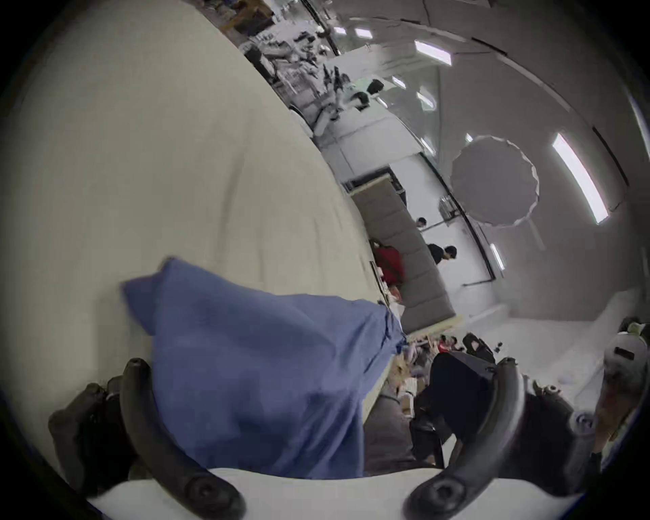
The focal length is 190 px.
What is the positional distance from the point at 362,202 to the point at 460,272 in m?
6.043

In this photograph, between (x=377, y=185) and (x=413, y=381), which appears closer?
(x=377, y=185)

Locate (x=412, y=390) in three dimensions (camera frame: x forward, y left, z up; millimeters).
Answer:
(1889, -1088, -1618)

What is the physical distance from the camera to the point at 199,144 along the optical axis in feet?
0.409

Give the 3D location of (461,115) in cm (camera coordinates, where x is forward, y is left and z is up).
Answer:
(415.3, -458.1, 488.0)

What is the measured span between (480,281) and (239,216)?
7.367m

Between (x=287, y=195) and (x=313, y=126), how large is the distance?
2.625m

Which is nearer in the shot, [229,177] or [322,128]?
[229,177]

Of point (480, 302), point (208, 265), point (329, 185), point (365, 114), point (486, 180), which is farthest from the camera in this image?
point (480, 302)

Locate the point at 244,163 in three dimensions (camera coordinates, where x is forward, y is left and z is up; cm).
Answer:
(18.8, 9.1, 11.0)

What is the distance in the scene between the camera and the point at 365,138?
289.1cm

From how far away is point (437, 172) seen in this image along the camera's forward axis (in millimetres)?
6386

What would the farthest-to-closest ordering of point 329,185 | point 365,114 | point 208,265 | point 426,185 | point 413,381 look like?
1. point 426,185
2. point 365,114
3. point 413,381
4. point 329,185
5. point 208,265

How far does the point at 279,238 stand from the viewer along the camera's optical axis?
200 mm

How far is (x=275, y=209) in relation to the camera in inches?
8.50

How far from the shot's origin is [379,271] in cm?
106.0

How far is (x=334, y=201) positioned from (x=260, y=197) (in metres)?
0.508

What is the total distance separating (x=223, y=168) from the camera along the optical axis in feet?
0.488

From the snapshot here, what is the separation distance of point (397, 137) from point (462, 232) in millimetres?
4882

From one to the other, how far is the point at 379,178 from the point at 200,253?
1.563 meters

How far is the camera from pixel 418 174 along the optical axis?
666.4 cm

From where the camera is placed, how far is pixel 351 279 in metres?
0.426

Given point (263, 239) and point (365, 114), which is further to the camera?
point (365, 114)
